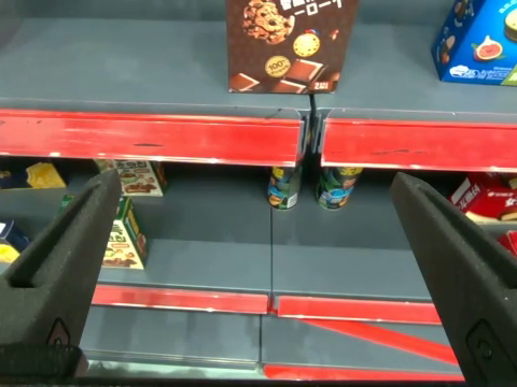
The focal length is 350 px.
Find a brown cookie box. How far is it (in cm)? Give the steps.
Position in the image: (301, 73)
Opposite edges: (228, 46), (347, 46)
Size in pixels = 347 - 228 = 119 px
Physical size ≈ 9.4 cm
Distance = focal length × physical size / size in pixels = 350 × 9.4 / 119 = 27.6 cm
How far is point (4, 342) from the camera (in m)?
0.063
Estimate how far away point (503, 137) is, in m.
0.291
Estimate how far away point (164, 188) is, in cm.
68.3
